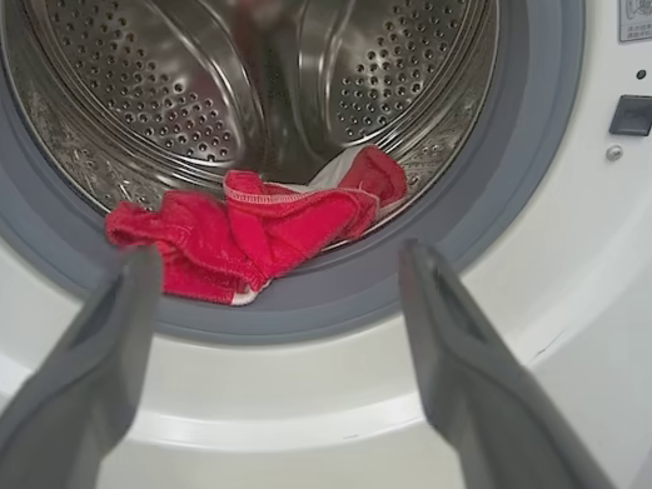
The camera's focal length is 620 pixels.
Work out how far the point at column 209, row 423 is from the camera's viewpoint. 42.5 cm
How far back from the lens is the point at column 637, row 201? 35.8 cm
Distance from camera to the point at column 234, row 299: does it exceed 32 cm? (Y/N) Y
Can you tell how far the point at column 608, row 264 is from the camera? 37.6 cm
